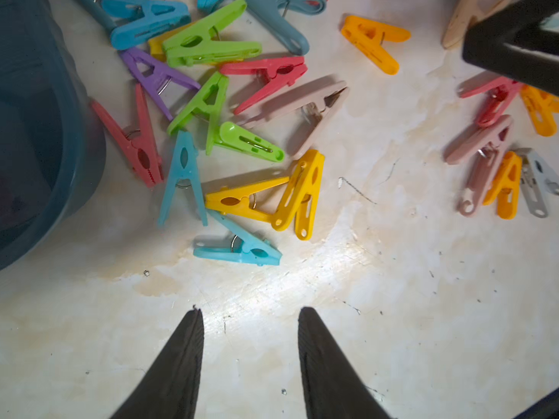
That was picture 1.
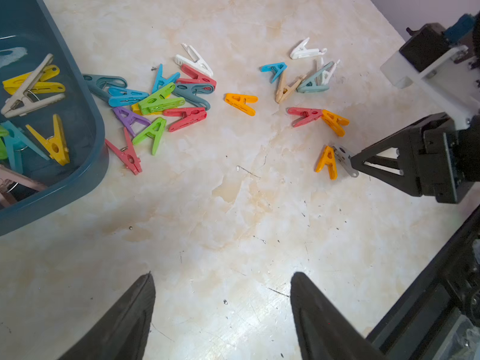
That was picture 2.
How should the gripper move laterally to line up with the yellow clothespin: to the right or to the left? Left.
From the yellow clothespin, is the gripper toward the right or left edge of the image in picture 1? Left.
